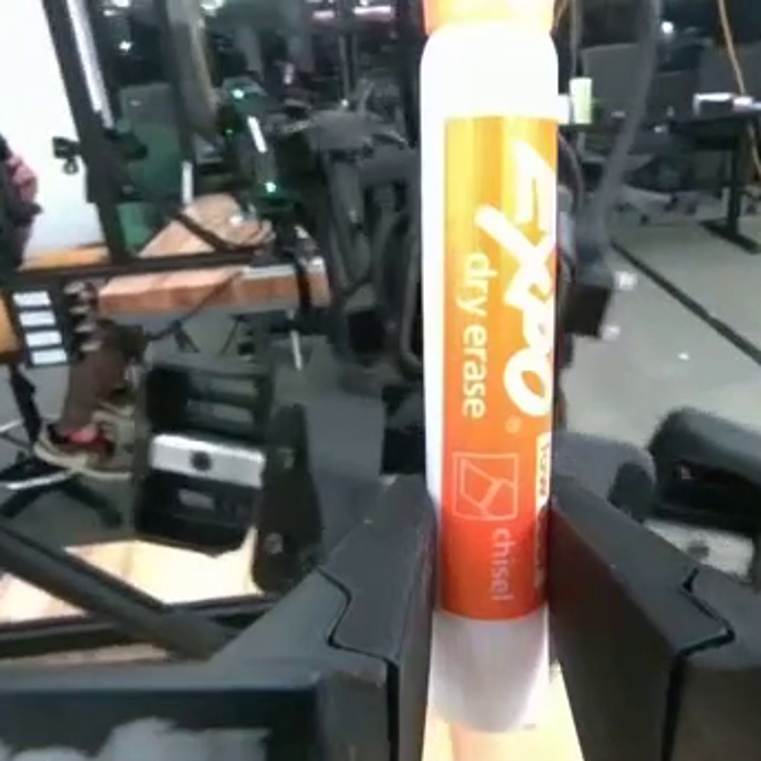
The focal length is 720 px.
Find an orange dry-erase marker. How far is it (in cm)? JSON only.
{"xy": [490, 106], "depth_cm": 8.8}
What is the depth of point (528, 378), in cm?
9.2
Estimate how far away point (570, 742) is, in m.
0.441
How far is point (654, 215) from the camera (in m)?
5.042
